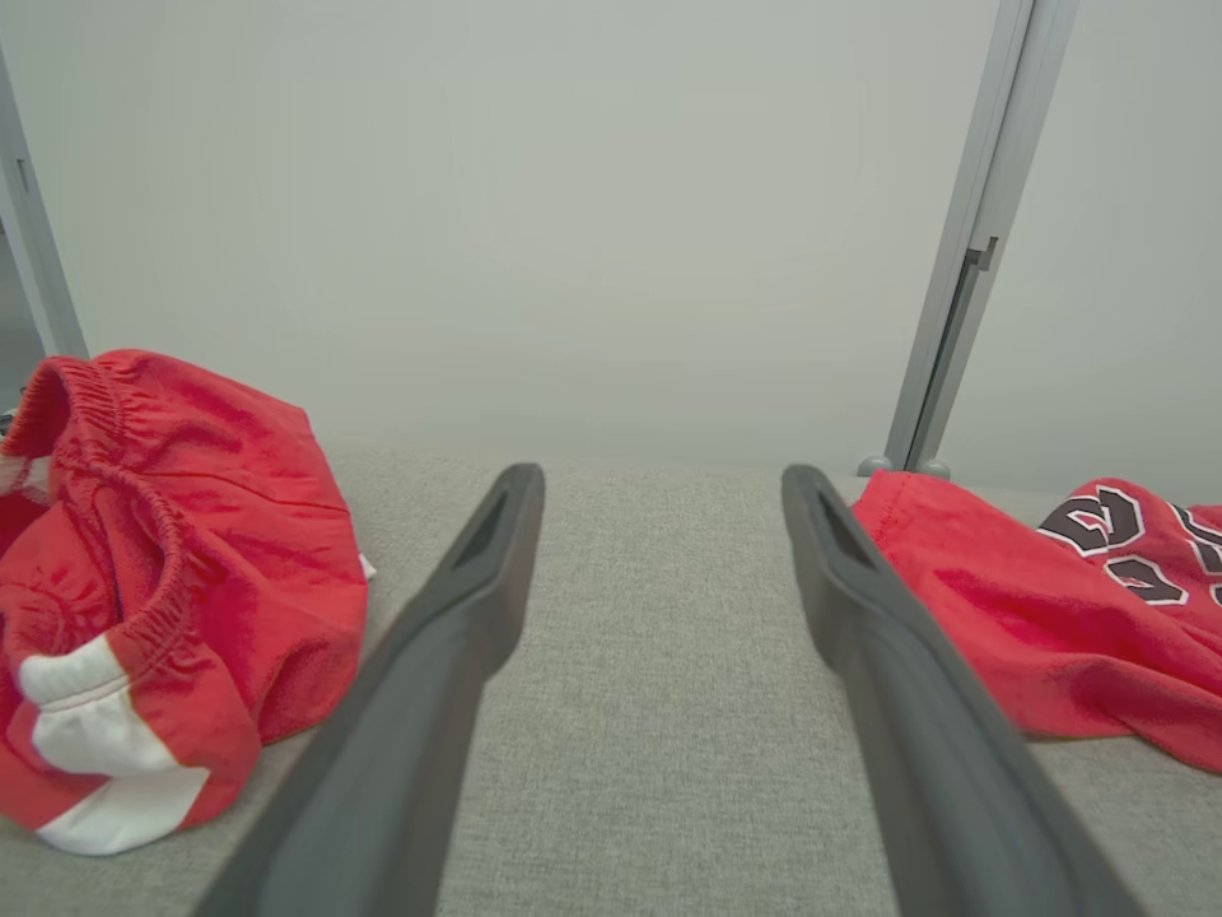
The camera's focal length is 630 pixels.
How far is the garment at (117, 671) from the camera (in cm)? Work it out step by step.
True size ≈ 17.1 cm
Endpoints: (43, 837), (245, 386)
Size in the image = √((245 - 43)² + (837 - 386)²) = 494 px
Depth = focal length × true size / size in the image = 630 × 17.1 / 494 = 21.8 cm
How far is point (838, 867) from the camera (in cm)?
20.0
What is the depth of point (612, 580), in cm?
31.8
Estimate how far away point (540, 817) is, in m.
0.21
